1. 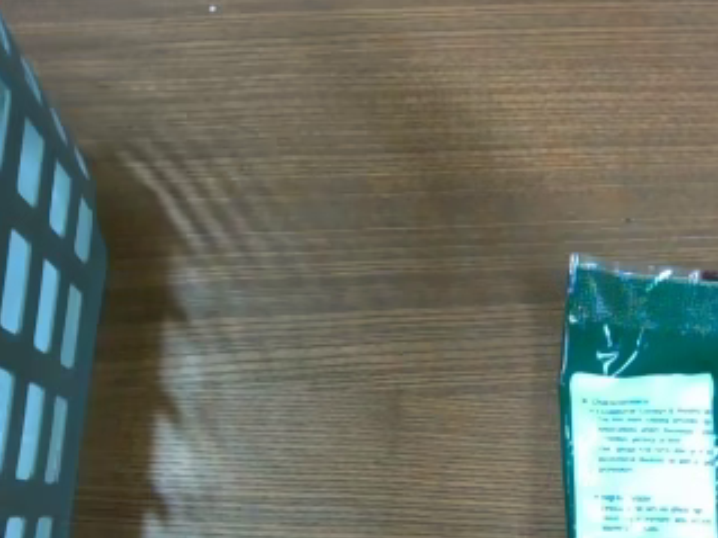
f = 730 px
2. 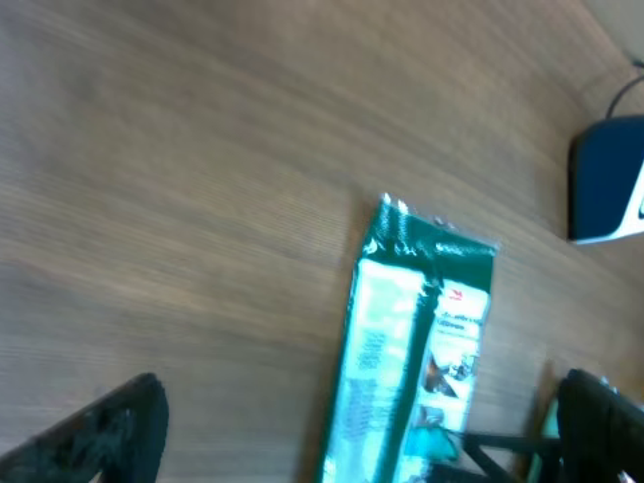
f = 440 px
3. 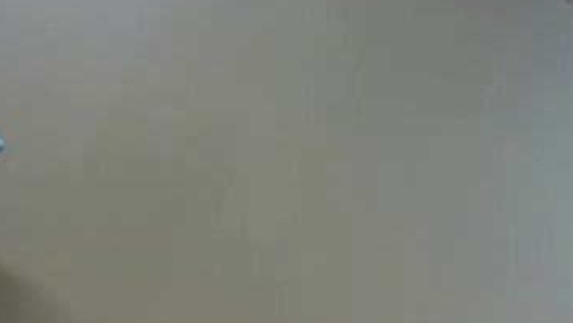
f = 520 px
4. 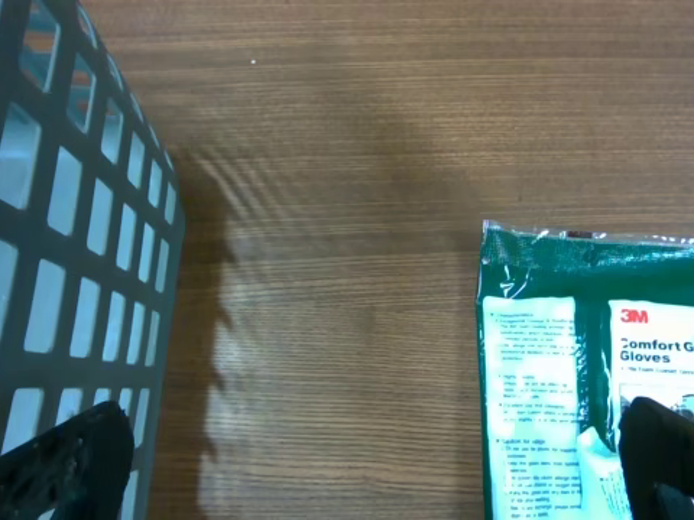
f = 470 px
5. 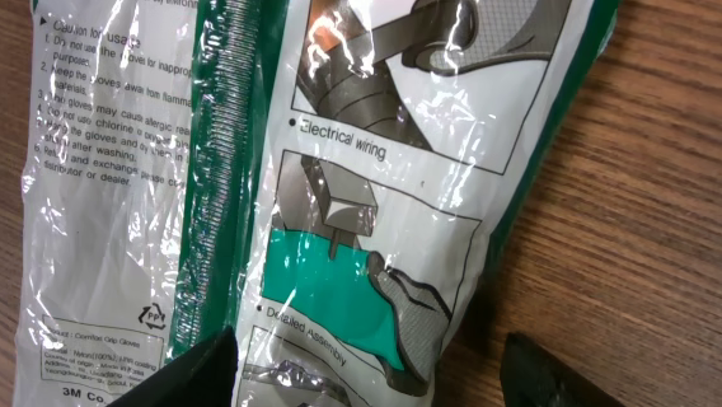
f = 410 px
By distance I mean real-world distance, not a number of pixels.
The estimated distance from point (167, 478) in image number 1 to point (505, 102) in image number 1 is 206 millimeters.
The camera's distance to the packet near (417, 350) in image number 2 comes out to 304 millimeters.
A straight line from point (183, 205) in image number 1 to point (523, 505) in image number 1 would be 181 millimeters long.
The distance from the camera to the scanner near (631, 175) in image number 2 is 342 millimeters.
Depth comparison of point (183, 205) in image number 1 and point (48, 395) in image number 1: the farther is point (183, 205) in image number 1.
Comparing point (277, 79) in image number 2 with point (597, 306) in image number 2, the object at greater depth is point (597, 306) in image number 2.
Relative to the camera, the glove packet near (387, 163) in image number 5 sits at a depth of 78 millimeters.
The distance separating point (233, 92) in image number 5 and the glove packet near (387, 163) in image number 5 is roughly 40 millimeters.
